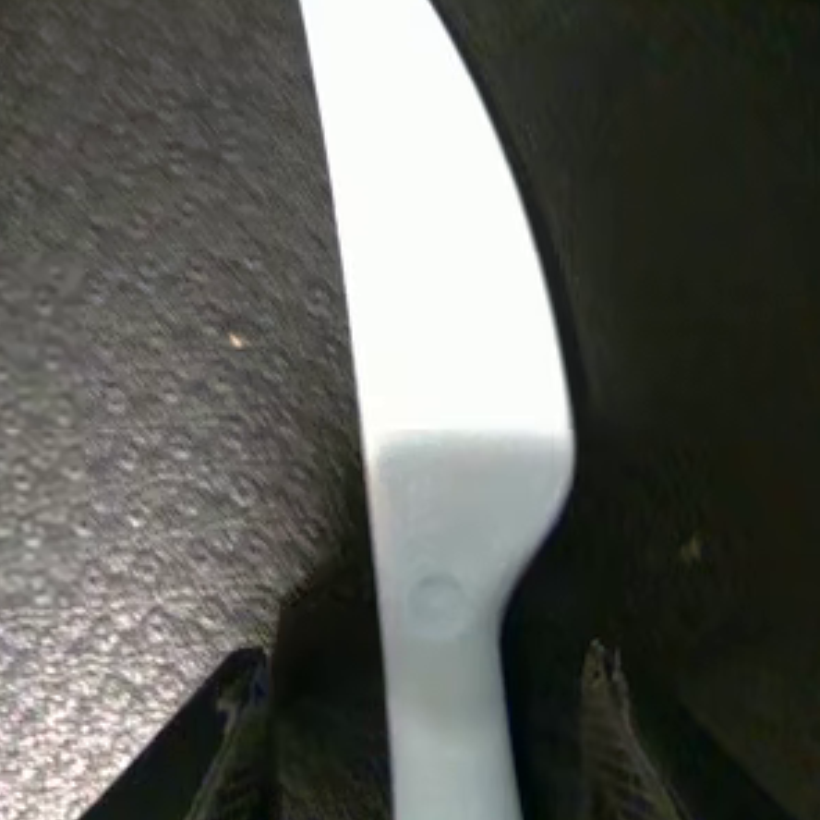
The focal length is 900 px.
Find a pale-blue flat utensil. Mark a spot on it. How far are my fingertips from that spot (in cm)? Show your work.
Where the fingertips would meet: at (430, 722), depth ≈ 9.5 cm
Pale-blue flat utensil: at (428, 369), depth ≈ 9.9 cm
Ahead = object depth - fingertip depth = 9.9 - 9.5 = 0.4 cm
Right of the fingertips ≈ 0.0 cm
Down from the fingertips ≈ -3.7 cm
Straight-line distance = √(ahead² + right² + down²) = √(0.4² + 0.0² + (-3.7)²) = 3.7 cm
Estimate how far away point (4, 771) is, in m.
0.10
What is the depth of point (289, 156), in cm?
10.7
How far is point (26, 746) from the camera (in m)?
0.10
